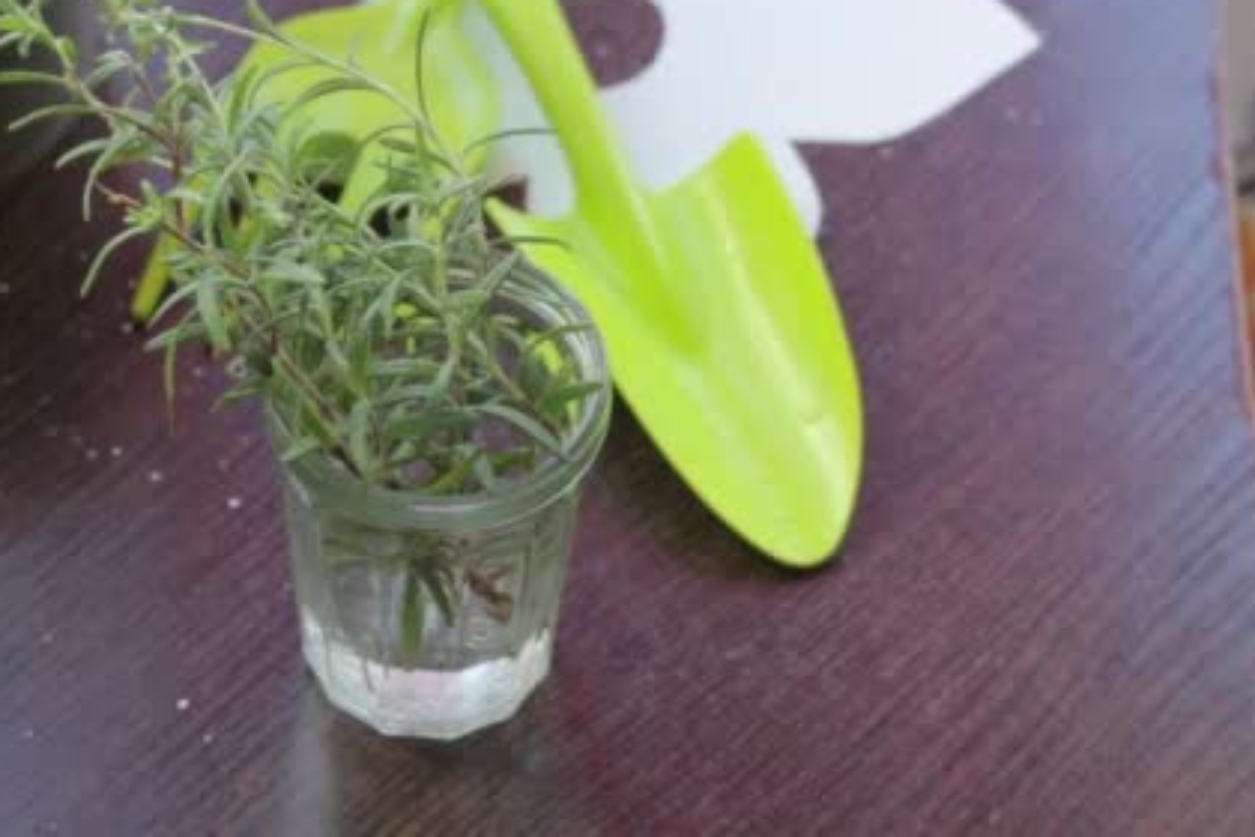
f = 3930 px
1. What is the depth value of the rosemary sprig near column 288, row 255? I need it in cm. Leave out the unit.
80.2
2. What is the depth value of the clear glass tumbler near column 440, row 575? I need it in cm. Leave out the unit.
84.7
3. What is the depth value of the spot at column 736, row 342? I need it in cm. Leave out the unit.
96.8
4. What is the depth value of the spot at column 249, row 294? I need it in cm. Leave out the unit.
80.3
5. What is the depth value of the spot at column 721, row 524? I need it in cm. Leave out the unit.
93.8
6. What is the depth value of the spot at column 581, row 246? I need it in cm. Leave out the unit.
97.8
